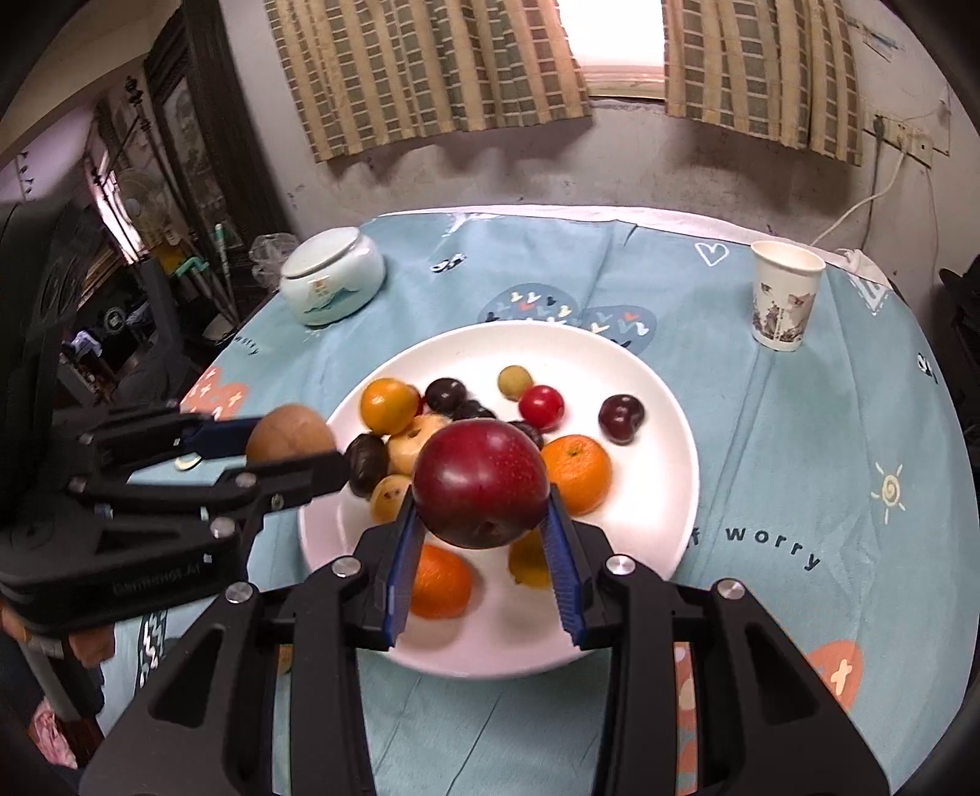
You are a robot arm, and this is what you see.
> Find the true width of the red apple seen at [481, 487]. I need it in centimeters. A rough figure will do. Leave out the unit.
4
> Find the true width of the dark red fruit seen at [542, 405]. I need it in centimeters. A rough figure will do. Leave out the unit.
3
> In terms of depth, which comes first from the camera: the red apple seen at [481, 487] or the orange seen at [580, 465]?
red apple
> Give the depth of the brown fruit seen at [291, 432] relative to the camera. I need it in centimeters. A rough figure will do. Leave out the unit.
13
